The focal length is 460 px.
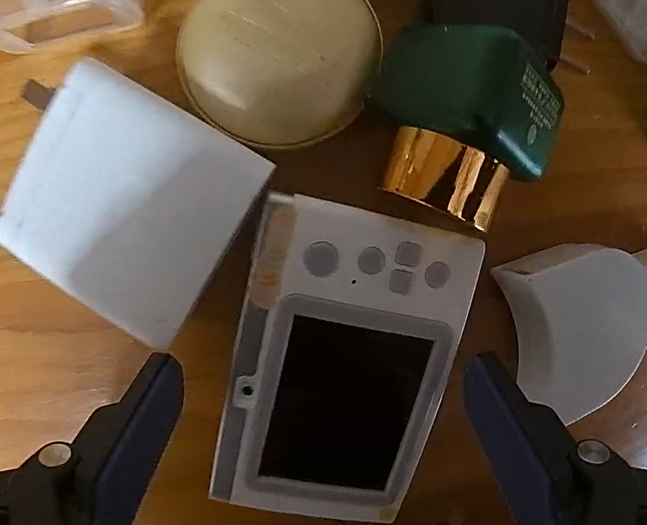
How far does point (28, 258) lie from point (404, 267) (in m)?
0.089

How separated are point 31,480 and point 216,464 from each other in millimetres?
56

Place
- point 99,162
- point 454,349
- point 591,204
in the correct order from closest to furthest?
point 99,162 → point 454,349 → point 591,204

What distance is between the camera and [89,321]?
0.126 meters

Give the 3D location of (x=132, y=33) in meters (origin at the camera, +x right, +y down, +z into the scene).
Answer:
(-0.055, -0.065, 0.113)

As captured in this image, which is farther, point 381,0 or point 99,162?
point 381,0

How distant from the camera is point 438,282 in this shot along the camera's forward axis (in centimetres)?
10.8

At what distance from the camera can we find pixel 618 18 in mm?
115

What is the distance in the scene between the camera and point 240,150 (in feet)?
0.316

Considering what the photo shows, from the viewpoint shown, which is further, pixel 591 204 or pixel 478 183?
pixel 591 204

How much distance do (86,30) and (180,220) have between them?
0.231ft

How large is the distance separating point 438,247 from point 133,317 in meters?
0.072

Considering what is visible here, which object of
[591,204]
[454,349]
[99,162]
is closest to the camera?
[99,162]

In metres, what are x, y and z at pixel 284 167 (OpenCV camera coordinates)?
(-0.011, -0.026, 0.124)

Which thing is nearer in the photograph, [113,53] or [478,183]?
[478,183]

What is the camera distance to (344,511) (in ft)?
0.385

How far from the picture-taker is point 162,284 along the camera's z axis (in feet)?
0.320

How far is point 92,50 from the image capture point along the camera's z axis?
0.369 ft

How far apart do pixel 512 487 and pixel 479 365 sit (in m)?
0.032

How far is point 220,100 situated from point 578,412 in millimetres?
136

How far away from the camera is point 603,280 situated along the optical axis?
0.378 ft

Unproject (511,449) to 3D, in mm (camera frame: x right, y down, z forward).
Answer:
(38, 38, 83)

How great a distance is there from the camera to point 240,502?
0.373 feet
